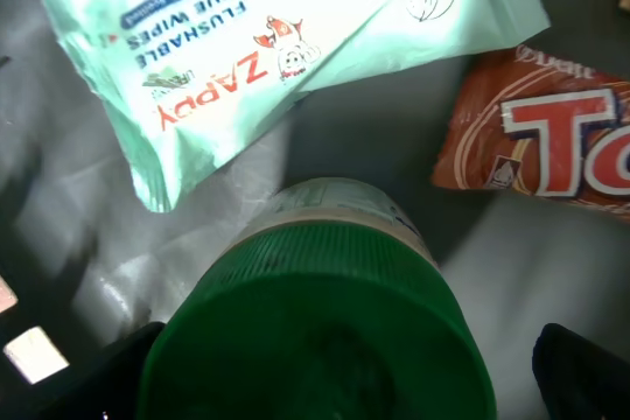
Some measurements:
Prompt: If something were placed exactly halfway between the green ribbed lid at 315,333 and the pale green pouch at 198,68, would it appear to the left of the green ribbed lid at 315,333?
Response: yes

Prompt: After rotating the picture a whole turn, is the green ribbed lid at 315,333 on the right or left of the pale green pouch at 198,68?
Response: right

